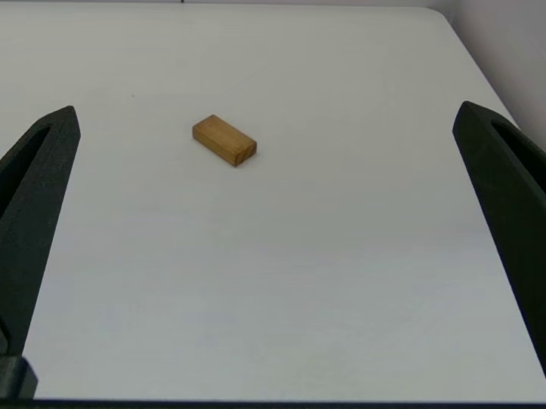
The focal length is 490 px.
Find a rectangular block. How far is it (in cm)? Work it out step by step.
Location: (225, 140)
Opposite edges: (199, 122), (250, 158)
Size in pixels = √((250 − 199)² + (158 − 122)²) = 62 px
Actual size ≈ 6.0 cm
Distance = focal length × actual size / size in pixels = 490 × 6.0 / 62 = 47.4 cm
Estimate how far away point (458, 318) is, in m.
0.321
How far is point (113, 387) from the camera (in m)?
0.288
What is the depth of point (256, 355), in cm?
30.3
